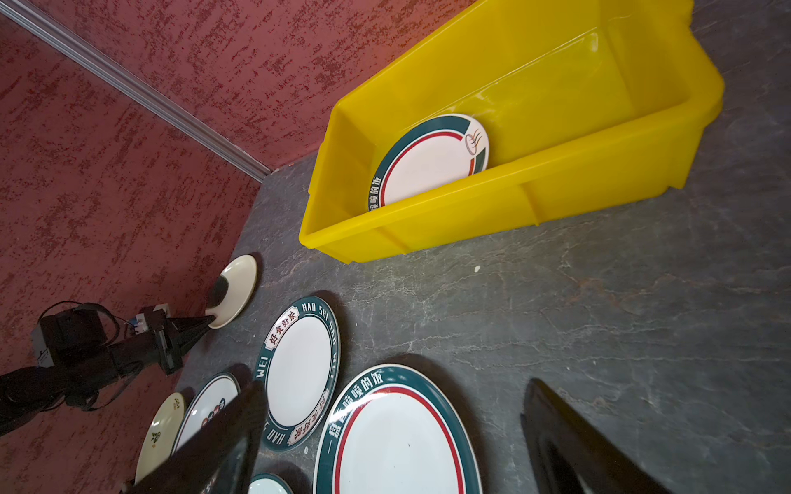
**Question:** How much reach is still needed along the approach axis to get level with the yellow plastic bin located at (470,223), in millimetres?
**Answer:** 202

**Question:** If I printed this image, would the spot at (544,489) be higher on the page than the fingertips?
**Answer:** no

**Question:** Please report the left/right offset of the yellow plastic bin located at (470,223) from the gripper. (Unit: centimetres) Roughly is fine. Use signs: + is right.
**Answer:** 8

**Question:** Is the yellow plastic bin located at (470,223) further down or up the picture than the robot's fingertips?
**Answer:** up

